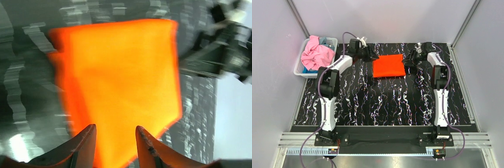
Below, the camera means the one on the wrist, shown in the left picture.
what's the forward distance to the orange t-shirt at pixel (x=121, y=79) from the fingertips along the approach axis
~9 cm.
